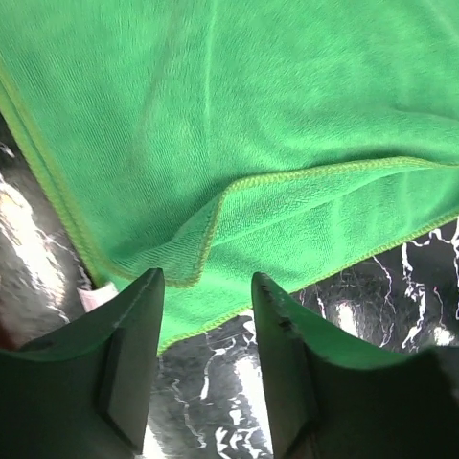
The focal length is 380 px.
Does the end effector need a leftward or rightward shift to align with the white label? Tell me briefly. Left, judging by the image.
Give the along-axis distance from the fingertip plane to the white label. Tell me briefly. Roughly 2.6 centimeters.
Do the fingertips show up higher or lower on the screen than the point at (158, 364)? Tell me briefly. In the image, the fingertips appear higher than the point at (158, 364).
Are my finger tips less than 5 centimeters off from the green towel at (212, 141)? nope
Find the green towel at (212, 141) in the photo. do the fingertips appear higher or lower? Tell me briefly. In the photo, the fingertips appear lower than the green towel at (212, 141).
